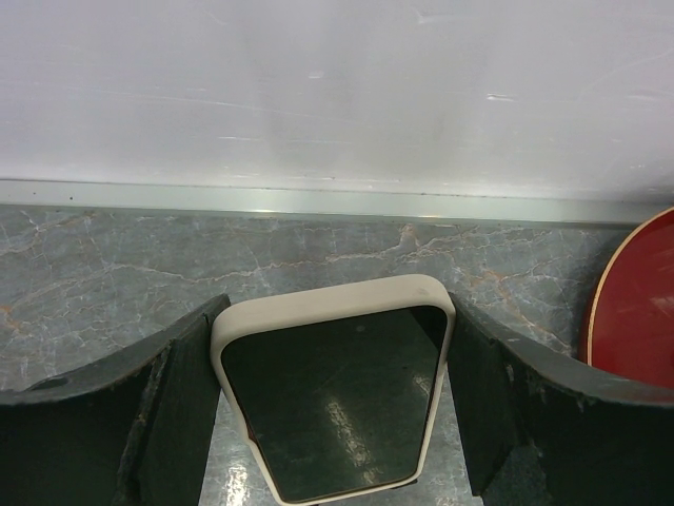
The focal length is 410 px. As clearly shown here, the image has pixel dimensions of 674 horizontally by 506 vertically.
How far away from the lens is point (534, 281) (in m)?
0.32

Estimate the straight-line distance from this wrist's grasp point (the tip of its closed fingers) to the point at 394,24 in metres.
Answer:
0.14

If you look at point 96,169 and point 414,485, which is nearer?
point 414,485

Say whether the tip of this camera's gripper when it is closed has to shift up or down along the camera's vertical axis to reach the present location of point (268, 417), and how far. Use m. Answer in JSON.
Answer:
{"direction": "down", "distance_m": 0.041}

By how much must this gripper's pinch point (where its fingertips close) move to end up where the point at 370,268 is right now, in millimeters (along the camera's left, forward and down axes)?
(-22, 165, -8)

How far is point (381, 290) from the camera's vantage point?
0.396 feet

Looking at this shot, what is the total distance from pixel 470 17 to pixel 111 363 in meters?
0.21

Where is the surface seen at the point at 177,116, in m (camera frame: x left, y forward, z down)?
(0.106, 0.263, -0.089)

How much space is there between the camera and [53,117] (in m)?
0.26

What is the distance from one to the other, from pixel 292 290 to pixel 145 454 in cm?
22.4

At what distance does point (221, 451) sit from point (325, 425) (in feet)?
0.46

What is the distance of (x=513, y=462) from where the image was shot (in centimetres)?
8.7

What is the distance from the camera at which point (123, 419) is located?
0.07 metres

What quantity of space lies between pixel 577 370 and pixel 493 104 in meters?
0.21

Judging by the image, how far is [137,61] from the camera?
0.727ft

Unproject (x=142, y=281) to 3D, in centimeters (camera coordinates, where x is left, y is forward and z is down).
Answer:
(14.6, 29.9, 2.0)

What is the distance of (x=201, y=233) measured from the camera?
315mm

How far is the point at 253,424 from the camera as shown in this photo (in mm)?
152

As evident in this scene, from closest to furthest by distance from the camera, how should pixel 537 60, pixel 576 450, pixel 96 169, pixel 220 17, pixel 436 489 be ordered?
pixel 576 450 < pixel 220 17 < pixel 537 60 < pixel 436 489 < pixel 96 169

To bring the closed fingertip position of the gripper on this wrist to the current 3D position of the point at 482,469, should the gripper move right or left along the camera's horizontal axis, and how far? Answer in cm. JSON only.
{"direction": "right", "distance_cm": 3.8}

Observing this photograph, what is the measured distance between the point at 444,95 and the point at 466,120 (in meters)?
0.03

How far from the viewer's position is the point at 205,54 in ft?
0.71

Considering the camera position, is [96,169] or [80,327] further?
[96,169]

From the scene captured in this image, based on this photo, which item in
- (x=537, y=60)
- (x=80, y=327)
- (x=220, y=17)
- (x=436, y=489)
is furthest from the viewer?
(x=80, y=327)

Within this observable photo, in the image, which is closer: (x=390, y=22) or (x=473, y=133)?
(x=390, y=22)

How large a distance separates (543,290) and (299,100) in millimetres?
228

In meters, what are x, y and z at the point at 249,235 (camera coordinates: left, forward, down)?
(0.072, 0.317, -0.015)
